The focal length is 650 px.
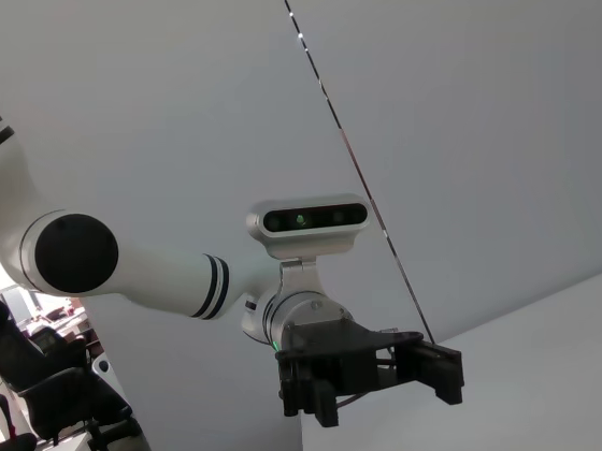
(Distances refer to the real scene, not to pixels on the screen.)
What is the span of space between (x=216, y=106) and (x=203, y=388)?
14.66 inches

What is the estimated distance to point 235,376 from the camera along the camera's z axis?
0.873 metres

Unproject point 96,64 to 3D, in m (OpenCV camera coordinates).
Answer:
(-0.259, -0.203, 0.832)

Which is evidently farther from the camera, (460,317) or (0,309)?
(0,309)

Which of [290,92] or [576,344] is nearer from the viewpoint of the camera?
[576,344]

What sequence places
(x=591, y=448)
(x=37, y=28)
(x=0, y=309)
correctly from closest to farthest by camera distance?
1. (x=591, y=448)
2. (x=37, y=28)
3. (x=0, y=309)

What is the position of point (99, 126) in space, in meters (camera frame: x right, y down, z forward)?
(-0.257, -0.127, 0.839)

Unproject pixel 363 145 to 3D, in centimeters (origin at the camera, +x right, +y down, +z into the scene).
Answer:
(8.3, -10.6, 85.6)

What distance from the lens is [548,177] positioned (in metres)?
0.865

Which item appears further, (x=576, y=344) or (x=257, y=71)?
(x=257, y=71)

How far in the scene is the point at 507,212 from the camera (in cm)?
86.8

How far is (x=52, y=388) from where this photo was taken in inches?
132.15

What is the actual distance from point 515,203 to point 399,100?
0.680 ft

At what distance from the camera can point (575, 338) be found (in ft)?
2.318

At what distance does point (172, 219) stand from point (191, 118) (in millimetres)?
134

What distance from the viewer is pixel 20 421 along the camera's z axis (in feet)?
11.341

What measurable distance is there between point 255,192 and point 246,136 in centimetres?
7.4

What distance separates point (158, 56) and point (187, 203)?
19.1 centimetres

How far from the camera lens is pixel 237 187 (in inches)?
33.64

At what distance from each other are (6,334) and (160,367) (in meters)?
3.008

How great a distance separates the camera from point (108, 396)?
3383 millimetres

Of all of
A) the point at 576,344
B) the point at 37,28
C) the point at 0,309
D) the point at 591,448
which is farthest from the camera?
the point at 0,309

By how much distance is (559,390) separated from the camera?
2.009 feet
